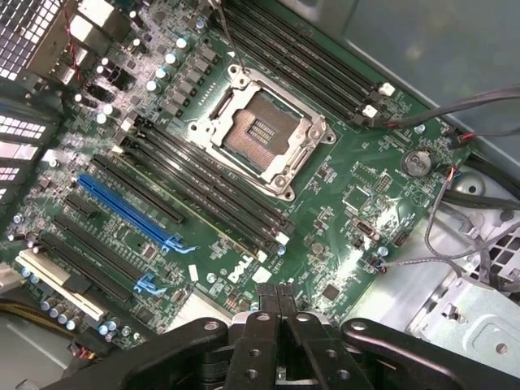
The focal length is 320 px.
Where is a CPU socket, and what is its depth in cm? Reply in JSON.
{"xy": [258, 132], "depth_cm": 25.7}
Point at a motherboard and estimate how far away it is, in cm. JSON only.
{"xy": [214, 166], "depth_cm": 26.1}
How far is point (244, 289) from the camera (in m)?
0.27
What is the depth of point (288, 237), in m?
0.26
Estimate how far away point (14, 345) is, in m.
0.24
